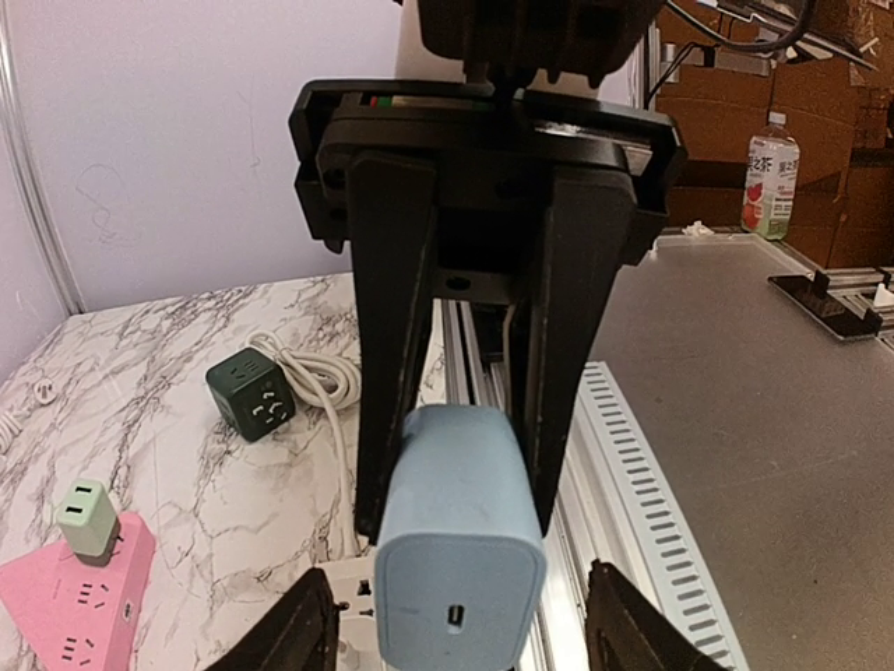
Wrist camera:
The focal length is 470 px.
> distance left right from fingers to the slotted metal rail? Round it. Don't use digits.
Right twelve centimetres
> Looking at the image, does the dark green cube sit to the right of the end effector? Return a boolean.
False
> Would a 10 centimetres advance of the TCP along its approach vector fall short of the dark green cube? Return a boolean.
True
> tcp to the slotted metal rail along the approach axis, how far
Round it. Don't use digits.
Twenty-one centimetres
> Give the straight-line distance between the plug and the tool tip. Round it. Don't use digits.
Four centimetres
